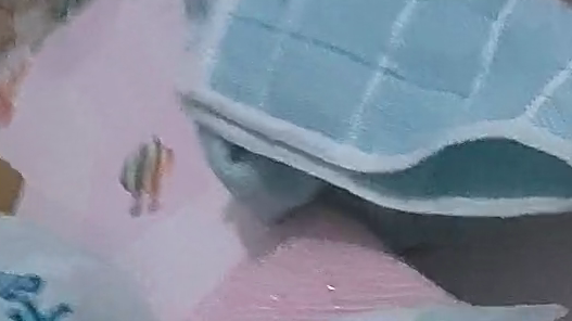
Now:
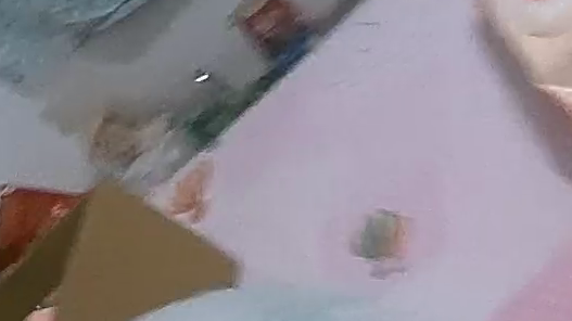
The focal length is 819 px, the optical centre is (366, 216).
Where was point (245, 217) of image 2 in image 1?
[39, 129]
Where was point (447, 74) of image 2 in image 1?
out of view
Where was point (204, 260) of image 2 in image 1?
out of view
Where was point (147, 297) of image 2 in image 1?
out of view
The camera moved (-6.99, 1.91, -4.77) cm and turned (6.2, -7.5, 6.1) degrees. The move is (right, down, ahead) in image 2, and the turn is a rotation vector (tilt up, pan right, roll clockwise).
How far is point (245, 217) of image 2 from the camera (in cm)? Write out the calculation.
Same point in image 1: (39, 129)
Lens distortion: too large to triangulate
Estimated depth ≈ 64.2 cm
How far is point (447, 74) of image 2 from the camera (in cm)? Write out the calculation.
Same point in image 1: out of view, so can't triangulate
Estimated depth ≈ 52.7 cm
